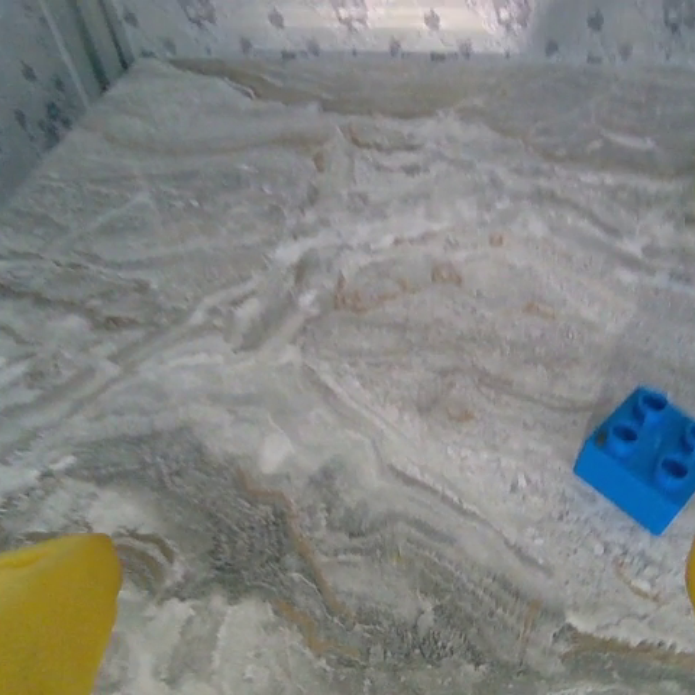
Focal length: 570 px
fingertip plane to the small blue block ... 0.07 metres
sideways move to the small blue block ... Right 0.08 metres
